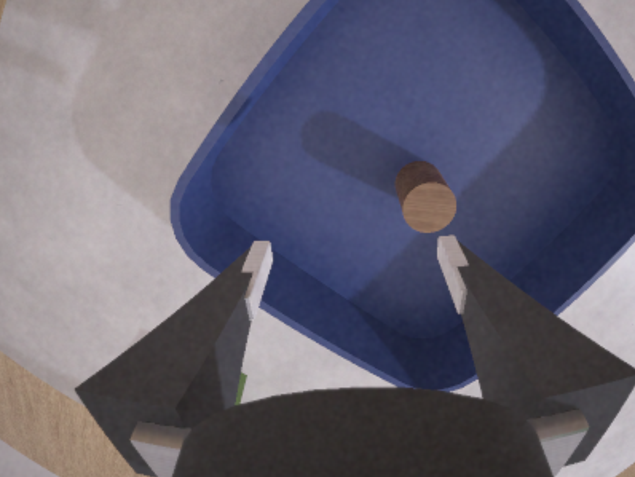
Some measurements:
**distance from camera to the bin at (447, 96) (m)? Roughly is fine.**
Around 0.19 meters

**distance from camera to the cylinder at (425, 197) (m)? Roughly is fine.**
Around 0.18 meters

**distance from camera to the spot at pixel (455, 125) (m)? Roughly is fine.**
Around 0.20 meters

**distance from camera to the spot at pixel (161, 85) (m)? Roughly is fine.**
Around 0.20 meters

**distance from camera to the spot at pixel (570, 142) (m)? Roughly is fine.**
Around 0.20 meters

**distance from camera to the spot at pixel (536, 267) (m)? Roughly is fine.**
Around 0.23 meters

